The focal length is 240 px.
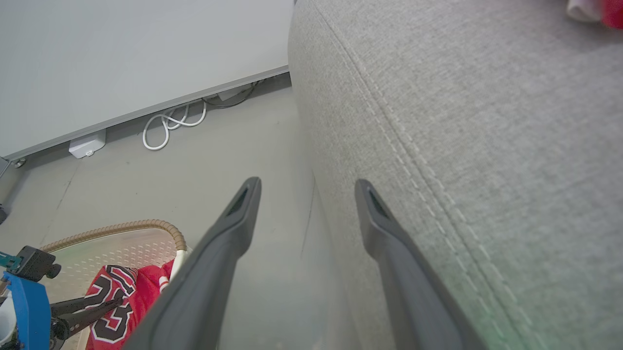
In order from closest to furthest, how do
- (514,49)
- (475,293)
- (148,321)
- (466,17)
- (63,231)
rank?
(148,321) < (475,293) < (514,49) < (466,17) < (63,231)

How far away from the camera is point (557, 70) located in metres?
0.088

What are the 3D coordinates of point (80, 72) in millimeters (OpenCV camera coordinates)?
(-538, -239, 528)

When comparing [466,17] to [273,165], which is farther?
[273,165]

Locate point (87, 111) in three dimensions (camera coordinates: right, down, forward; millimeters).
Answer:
(-588, -165, 603)

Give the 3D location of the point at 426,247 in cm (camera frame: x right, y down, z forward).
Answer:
(4.5, 2.8, 9.0)

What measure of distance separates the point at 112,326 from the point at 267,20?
64.6 cm

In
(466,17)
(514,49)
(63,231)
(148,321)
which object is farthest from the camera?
(63,231)

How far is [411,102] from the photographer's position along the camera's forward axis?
113 mm

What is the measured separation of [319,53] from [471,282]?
0.186 meters

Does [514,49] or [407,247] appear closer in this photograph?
[407,247]

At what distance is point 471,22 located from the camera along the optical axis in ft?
0.388

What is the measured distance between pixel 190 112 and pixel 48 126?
0.365 meters

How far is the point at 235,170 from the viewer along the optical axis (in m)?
0.565

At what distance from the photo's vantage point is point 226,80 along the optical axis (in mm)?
645

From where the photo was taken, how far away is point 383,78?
0.423ft

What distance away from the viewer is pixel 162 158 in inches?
24.74

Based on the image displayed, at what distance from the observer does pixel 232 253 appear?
0.252 feet

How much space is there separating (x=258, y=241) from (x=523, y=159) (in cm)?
43.2

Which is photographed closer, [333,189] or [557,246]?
[557,246]

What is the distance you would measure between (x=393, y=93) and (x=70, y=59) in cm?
73.0

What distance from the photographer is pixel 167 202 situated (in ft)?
1.775
